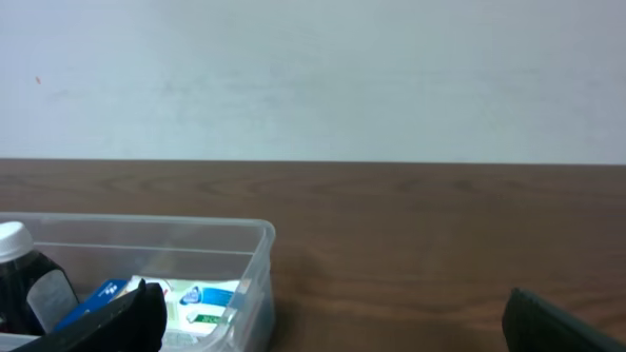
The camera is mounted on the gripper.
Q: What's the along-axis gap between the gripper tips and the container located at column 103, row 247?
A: 20.5 centimetres
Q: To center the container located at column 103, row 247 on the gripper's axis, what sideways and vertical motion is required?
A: left 22.7 centimetres, down 12.0 centimetres
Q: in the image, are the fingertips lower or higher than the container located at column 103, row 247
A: lower
